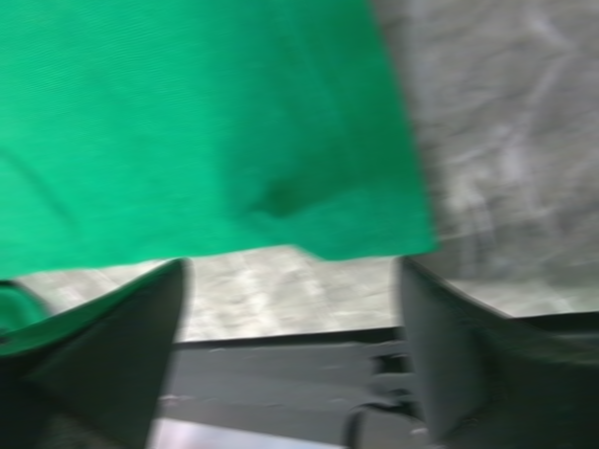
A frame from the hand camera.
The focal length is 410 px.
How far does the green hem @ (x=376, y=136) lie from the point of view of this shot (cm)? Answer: 11.4 cm
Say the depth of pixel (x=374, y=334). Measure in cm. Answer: 18.7 cm
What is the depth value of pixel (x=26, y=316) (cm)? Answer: 37.3 cm
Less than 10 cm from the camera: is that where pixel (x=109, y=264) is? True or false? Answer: false
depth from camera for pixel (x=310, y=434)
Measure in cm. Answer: 30.9 cm
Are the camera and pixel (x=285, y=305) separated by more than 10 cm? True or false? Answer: true
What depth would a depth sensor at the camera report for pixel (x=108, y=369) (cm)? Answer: 9.0 cm
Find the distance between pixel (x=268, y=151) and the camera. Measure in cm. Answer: 13.3 cm
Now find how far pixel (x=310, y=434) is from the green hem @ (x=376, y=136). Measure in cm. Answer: 26.7 cm
